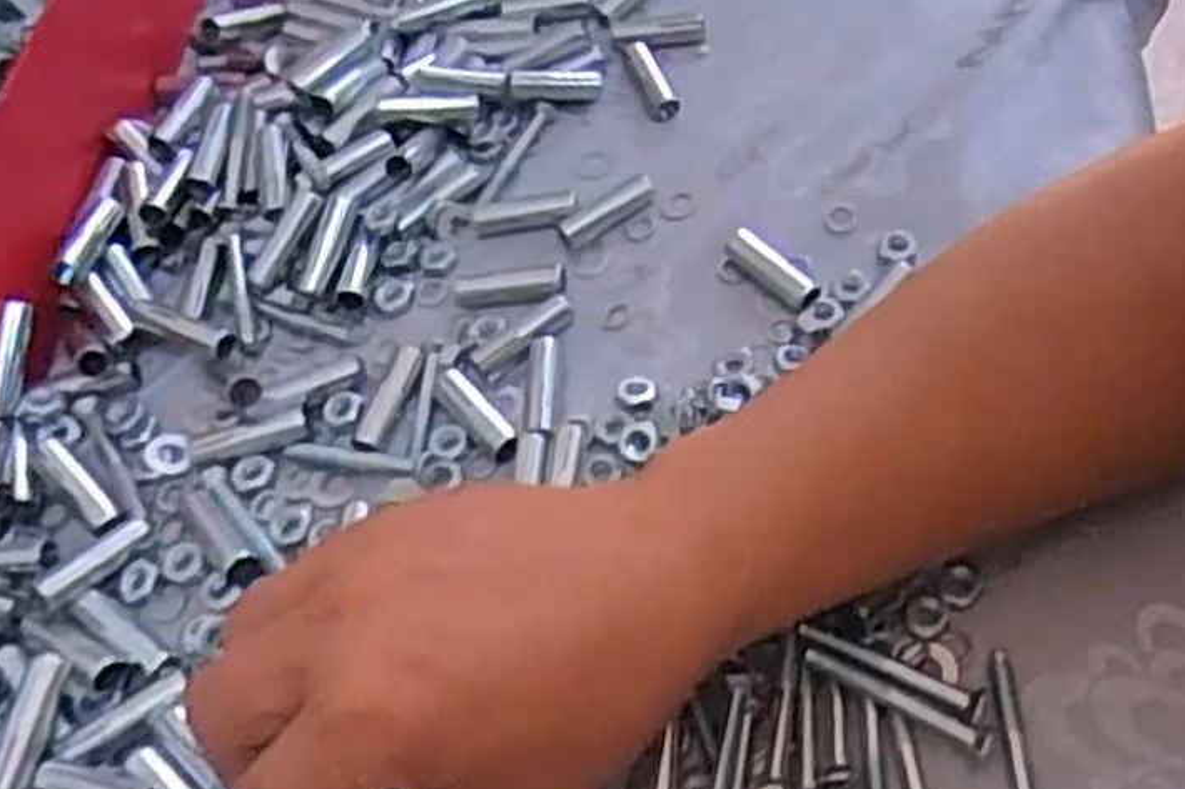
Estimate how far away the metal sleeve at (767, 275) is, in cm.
44.7
